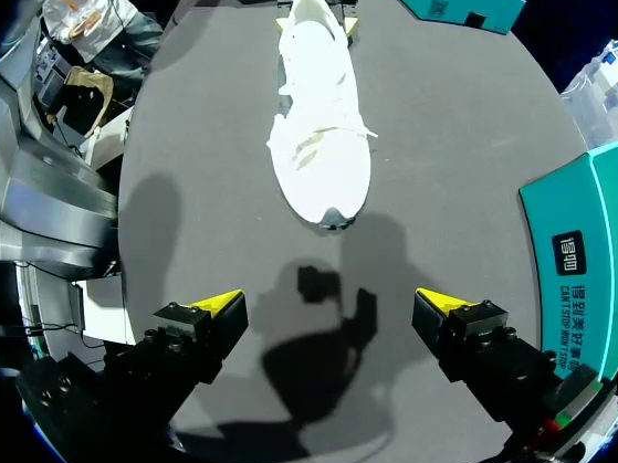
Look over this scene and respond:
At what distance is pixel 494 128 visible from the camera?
250 millimetres

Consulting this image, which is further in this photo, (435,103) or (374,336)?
(435,103)

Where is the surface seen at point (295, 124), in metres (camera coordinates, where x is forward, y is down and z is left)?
(0.213, -0.105, 0.015)

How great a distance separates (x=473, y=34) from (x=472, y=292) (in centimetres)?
54.0

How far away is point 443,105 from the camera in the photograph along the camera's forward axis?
0.26 m

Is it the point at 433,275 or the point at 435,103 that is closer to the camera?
the point at 433,275

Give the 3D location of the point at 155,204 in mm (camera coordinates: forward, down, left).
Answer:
(287, -33, 225)

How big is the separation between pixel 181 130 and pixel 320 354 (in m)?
0.36

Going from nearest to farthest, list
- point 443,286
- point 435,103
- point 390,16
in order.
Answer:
point 443,286, point 435,103, point 390,16

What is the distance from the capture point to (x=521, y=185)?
0.765ft

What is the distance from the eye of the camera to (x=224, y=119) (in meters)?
0.29

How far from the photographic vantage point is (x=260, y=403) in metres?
0.23

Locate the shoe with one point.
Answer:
(320, 137)

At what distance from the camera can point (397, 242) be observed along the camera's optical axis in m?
0.25

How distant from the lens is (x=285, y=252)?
25.9cm

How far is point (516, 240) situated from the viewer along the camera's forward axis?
0.738 feet

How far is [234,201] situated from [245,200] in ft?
0.05

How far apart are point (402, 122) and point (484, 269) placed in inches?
8.64
